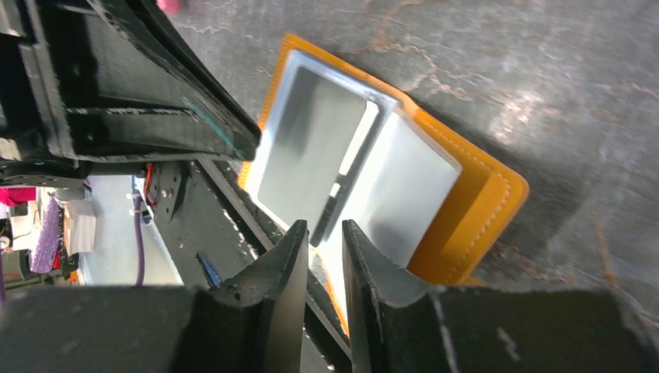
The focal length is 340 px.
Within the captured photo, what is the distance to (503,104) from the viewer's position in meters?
0.128

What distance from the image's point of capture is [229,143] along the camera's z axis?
16.7 cm

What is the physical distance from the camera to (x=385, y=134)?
0.499 ft

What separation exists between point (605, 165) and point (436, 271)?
0.231 ft

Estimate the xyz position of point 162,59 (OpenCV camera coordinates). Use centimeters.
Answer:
(-6.8, -5.3, 13.8)

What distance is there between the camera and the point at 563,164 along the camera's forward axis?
0.116m

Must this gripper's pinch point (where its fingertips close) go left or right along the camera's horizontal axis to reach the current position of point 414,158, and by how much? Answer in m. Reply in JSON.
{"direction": "right", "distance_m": 0.037}

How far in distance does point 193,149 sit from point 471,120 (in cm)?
12.9

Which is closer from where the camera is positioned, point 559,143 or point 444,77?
point 559,143

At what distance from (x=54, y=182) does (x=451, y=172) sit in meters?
0.350

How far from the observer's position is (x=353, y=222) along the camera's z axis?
136mm

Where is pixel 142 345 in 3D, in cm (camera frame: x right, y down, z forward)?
(-1.7, 1.4, 3.0)

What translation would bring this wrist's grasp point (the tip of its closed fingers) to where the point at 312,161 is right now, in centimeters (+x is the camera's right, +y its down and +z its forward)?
(-0.7, -3.2, 3.3)

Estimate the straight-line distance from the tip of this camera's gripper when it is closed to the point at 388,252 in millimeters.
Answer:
30

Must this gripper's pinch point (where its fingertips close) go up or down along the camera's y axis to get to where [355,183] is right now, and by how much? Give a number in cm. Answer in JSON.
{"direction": "up", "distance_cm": 1.9}

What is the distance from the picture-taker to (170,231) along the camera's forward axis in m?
0.355

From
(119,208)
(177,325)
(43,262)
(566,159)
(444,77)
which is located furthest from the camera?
(43,262)

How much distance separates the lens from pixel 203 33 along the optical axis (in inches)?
11.64

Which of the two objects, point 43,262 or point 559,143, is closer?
point 559,143

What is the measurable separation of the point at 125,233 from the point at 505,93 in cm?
52.5

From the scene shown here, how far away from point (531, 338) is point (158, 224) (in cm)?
41.1

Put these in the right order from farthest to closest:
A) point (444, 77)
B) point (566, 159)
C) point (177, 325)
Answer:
point (444, 77) > point (566, 159) > point (177, 325)

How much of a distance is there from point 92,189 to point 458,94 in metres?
0.697

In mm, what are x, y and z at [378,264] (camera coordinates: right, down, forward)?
(14, 21, 92)

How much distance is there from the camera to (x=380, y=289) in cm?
7.3

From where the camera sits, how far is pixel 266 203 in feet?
0.674

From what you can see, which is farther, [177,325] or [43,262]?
[43,262]
